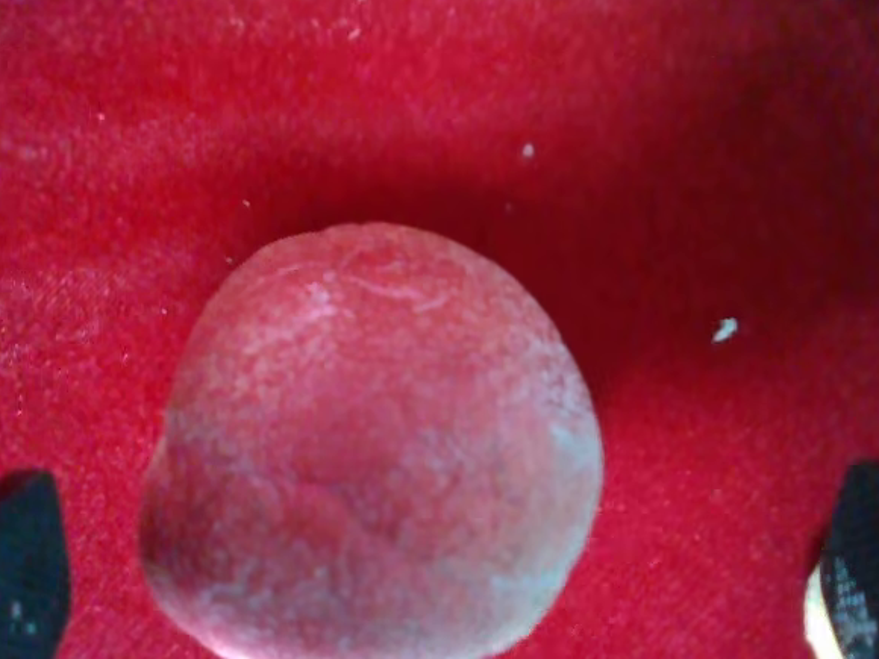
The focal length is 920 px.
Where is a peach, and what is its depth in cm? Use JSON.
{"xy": [375, 477], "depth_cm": 11.2}
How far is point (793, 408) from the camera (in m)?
0.190
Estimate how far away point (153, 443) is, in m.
0.178
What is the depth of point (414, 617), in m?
0.114
